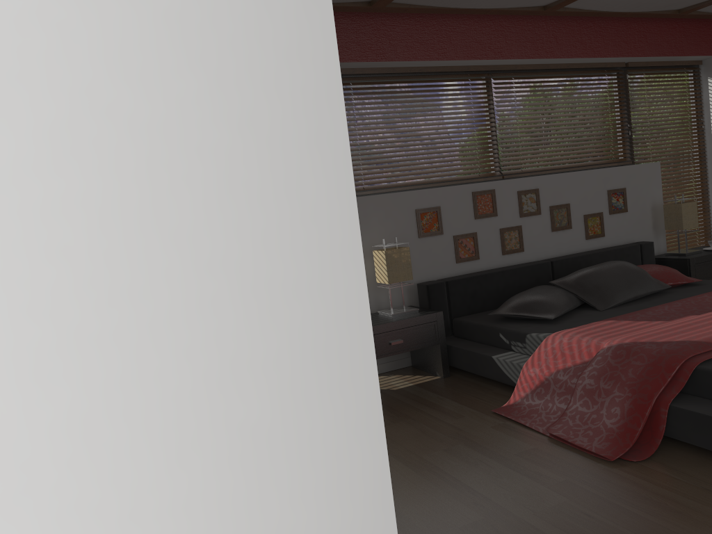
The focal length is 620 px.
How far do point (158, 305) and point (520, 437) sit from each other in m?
2.68

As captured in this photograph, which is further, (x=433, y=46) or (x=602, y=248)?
(x=602, y=248)

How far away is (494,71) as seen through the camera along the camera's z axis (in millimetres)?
4876

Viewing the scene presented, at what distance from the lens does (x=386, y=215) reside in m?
4.18

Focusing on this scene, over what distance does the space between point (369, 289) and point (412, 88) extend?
62.7 inches

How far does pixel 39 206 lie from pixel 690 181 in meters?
6.45

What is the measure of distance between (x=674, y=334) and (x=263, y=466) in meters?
2.92

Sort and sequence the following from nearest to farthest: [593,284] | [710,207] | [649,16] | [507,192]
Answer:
[593,284], [507,192], [649,16], [710,207]

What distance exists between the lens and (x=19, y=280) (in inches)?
14.7

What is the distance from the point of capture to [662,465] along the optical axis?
238 centimetres

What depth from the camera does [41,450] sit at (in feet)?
1.25

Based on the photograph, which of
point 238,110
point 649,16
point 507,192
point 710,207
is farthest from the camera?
point 710,207

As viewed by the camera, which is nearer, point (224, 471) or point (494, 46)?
point (224, 471)

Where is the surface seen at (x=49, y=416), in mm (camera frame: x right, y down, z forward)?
(-190, 93, 381)

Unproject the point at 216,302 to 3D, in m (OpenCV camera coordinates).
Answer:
(-0.10, 0.02, 0.42)

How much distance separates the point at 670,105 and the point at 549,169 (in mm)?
1557

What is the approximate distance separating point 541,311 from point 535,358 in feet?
1.82

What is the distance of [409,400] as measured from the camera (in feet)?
11.6

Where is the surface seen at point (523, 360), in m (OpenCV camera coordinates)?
(0.92, 0.51, 3.39)

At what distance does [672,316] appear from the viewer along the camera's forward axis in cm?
335

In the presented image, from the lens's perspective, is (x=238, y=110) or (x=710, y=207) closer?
(x=238, y=110)

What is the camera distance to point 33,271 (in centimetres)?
37

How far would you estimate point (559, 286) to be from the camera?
4083mm
